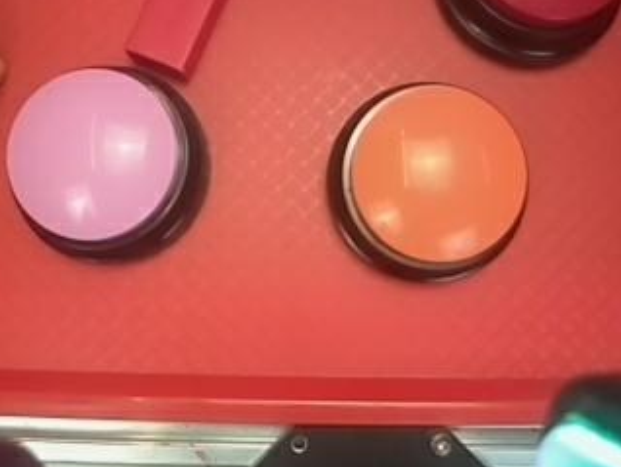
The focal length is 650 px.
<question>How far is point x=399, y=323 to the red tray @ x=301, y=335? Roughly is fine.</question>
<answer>4 cm</answer>
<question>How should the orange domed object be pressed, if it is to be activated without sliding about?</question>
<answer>Press straight down on the centre of the dome with gentle, even force.</answer>
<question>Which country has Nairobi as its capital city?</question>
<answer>Kenya</answer>
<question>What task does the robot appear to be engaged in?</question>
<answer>It appears to be interacting with the coloured push buttons, perhaps to press or move them.</answer>
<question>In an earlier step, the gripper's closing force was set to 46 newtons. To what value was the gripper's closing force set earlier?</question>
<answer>46 newtons</answer>
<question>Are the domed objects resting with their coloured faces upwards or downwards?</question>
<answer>They are resting with their coloured faces upwards.</answer>
